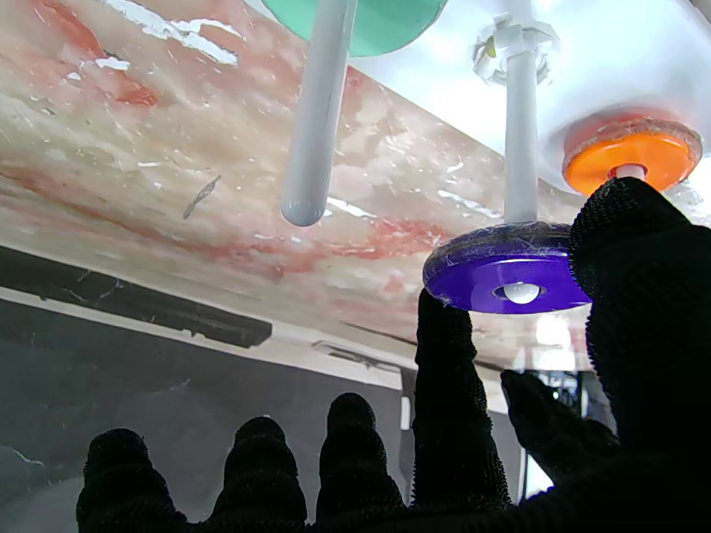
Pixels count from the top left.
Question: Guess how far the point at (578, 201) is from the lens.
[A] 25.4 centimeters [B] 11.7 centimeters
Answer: [A]

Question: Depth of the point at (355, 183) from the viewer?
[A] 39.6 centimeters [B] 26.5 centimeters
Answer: [B]

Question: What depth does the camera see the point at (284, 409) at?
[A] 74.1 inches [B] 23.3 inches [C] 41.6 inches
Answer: [B]

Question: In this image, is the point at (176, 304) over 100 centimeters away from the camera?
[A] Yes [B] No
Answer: [B]

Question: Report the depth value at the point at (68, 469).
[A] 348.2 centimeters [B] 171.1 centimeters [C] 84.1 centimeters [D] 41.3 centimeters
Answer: [D]

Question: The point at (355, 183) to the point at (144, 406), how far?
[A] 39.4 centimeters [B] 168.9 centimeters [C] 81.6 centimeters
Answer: [A]

